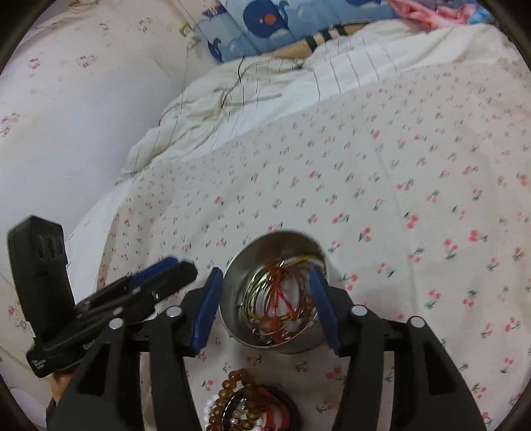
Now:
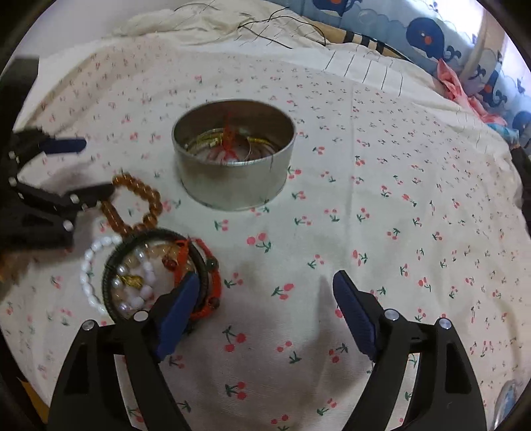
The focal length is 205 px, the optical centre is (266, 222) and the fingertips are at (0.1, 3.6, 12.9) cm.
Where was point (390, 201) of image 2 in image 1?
[459, 259]
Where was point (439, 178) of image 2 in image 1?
[494, 160]
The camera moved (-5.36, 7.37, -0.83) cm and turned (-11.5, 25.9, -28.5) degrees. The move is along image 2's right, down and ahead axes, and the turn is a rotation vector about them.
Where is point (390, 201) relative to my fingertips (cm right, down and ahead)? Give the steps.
Match in image 1: (459, 259)
Lens distortion: too large to triangulate
Estimated depth ≈ 16.8 cm
Right of the camera ≈ 11.7 cm
Down from the camera ≈ -2.0 cm
Offset = (right, down, depth) − fingertips = (11.7, -2.0, 16.8) − (0.1, 3.6, 12.9) = (11.6, -5.6, 3.9) cm
Between the fingers? no
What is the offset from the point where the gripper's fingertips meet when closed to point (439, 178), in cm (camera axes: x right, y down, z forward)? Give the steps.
Match in image 1: (494, 160)
Lens distortion: too large to triangulate
Estimated depth ≈ 19.8 cm
Right of the camera ≈ 23.5 cm
Down from the camera ≈ -6.0 cm
Offset = (right, down, depth) − fingertips = (23.5, -6.0, 19.8) − (0.1, 3.6, 12.9) = (23.4, -9.6, 6.9) cm
Between the fingers? no
